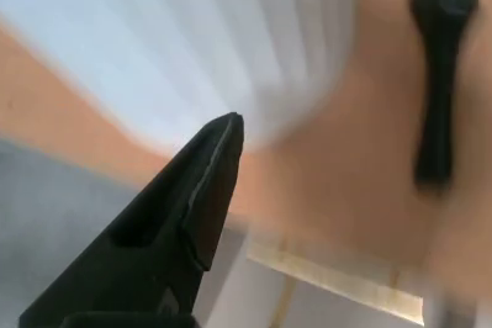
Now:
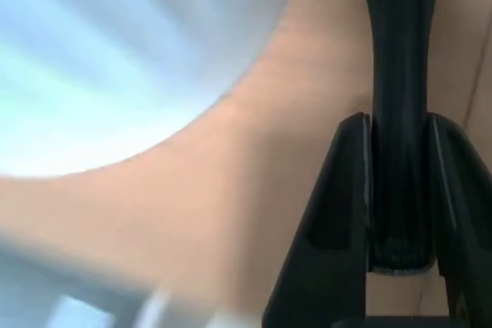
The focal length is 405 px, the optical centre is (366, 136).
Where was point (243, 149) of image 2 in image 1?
[315, 155]
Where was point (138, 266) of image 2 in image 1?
[245, 225]
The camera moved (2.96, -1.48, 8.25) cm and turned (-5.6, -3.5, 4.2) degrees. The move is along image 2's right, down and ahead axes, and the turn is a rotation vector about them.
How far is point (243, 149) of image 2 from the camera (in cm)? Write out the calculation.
Same point in image 1: (315, 155)
Lens distortion: small
Without the rotation = (315, 155) rotated by (5.6, 3.5, -4.2) degrees = (340, 118)
Shift in x = 340 - 243 = 97 px
Pixels from centre = 340 - 366 = -26 px
Depth = (focal length * move right - pixels from centre * move ahead) / shift = (405 * 2.96 - (-26) * 8.25) / 97 = (1198.8 - (-214.5)) / 97 = 1413.3 / 97 = 14.6 cm
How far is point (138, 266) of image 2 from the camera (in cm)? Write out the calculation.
Same point in image 1: (245, 225)
Lens distortion: small
Without the rotation = (245, 225) rotated by (5.6, 3.5, -4.2) degrees = (278, 191)
Shift in x = 278 - 138 = 140 px
Pixels from centre = 278 - 366 = -88 px
Depth = (focal length * move right - pixels from centre * move ahead) / shift = (405 * 2.96 - (-88) * 8.25) / 140 = (1198.8 - (-726)) / 140 = 1924.8 / 140 = 13.7 cm
